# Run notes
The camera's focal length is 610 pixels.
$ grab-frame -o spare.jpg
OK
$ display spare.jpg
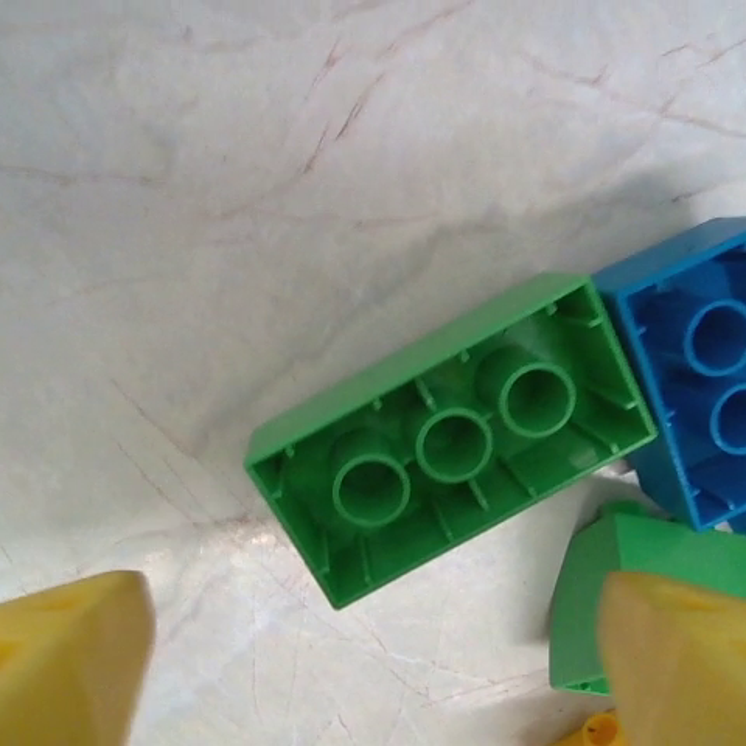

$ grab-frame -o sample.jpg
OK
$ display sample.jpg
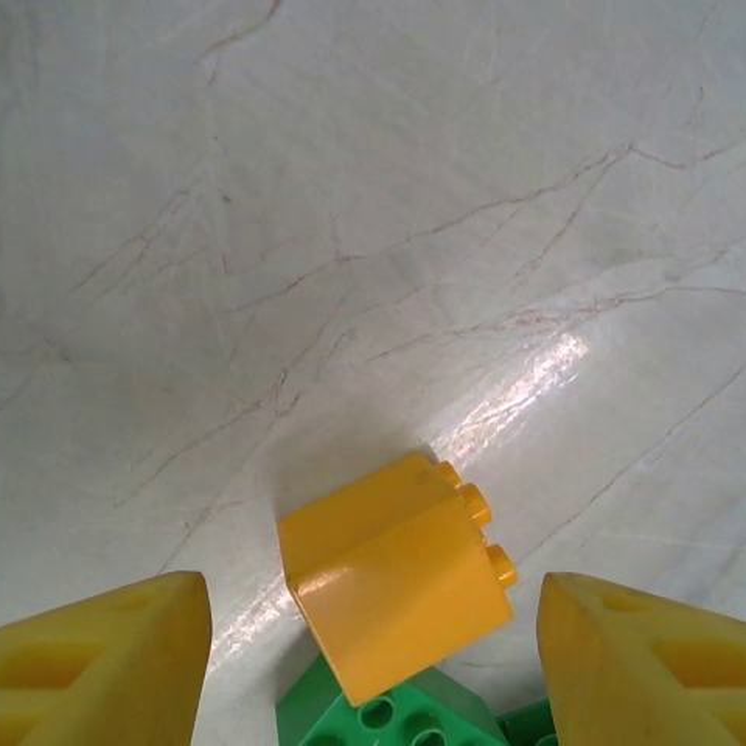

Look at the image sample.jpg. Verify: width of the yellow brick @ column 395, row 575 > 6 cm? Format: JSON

{"result": false}

